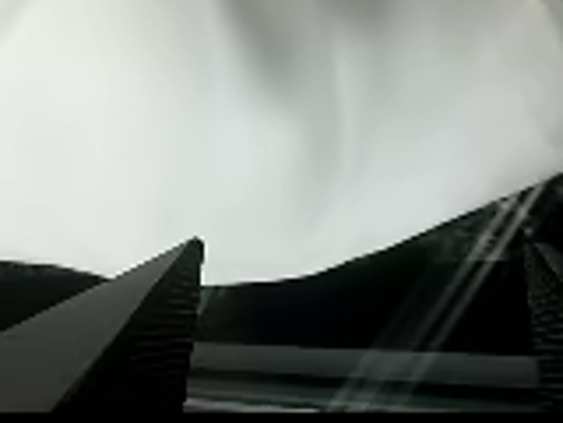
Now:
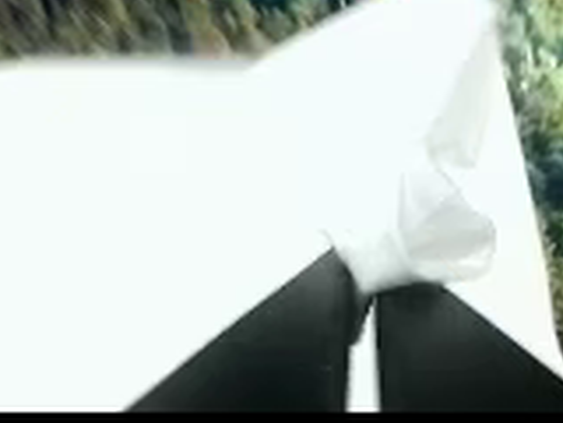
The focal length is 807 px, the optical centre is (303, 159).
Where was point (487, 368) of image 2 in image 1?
on the gripper
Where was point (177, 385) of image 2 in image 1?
on the gripper
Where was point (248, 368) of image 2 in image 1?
on the gripper
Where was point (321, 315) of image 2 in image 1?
on the gripper
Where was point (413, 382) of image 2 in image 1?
on the gripper
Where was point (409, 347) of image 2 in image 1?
on the gripper
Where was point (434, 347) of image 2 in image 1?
on the gripper
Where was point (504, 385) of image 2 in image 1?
on the gripper
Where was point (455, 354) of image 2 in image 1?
on the gripper
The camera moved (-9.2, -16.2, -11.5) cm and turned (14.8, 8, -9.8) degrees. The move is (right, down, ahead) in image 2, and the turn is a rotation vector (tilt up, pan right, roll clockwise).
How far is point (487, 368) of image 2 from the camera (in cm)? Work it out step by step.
In image 1: it moves with the camera, so can't triangulate
Depth by eye ≈ 11.5 cm
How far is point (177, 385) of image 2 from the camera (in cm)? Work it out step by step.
In image 1: it moves with the camera, so can't triangulate
Depth by eye ≈ 10.9 cm
